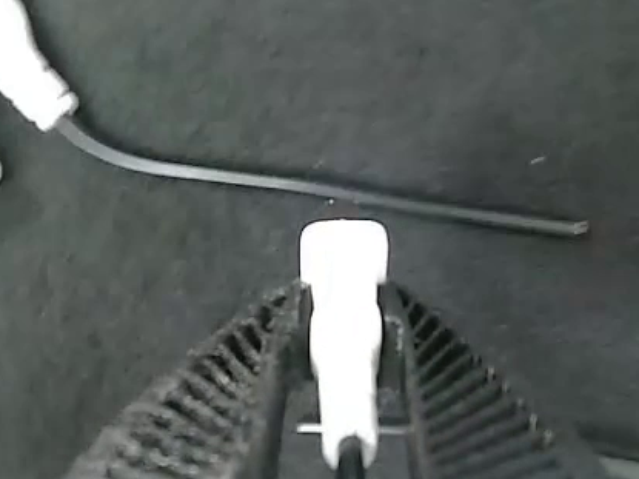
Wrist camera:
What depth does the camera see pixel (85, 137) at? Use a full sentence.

The distance from the camera to pixel (85, 137) is 7.1 inches.

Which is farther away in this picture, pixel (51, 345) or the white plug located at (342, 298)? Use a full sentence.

As for pixel (51, 345) and the white plug located at (342, 298), the farther away is pixel (51, 345).

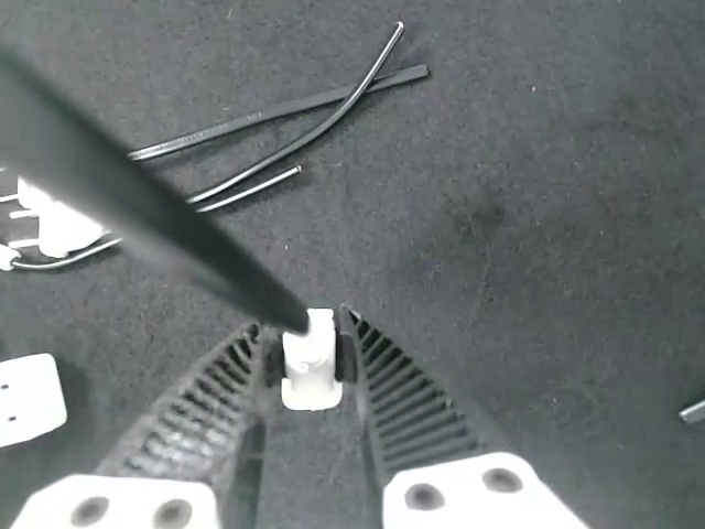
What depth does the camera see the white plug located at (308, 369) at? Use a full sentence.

The distance from the camera to the white plug located at (308, 369) is 4.6 inches.

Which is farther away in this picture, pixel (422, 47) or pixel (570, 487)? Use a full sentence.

As for pixel (422, 47) and pixel (570, 487), the farther away is pixel (422, 47).

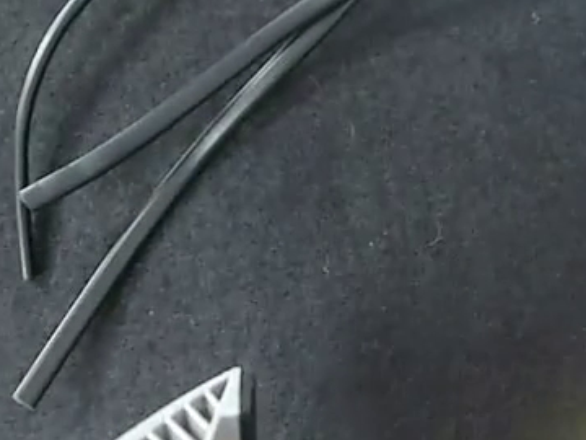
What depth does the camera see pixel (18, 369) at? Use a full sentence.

The distance from the camera to pixel (18, 369) is 6.7 inches.

